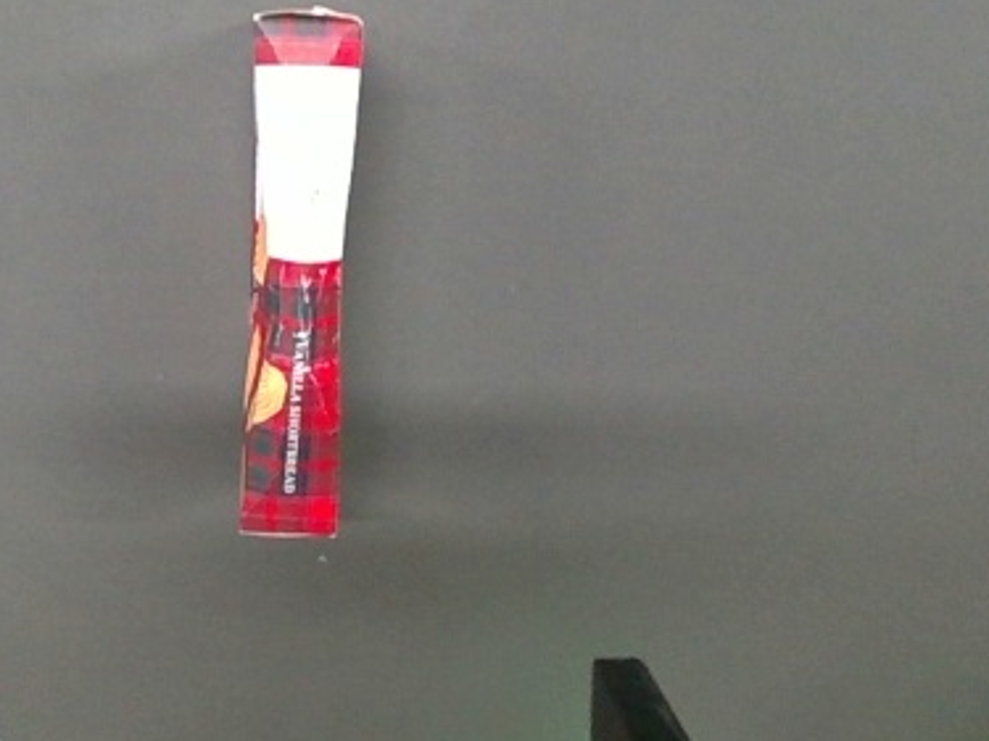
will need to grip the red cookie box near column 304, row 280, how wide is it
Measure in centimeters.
Approx. 3.6 cm
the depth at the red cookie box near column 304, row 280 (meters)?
Approx. 0.399 m
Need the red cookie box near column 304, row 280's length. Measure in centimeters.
Approx. 21.3 cm
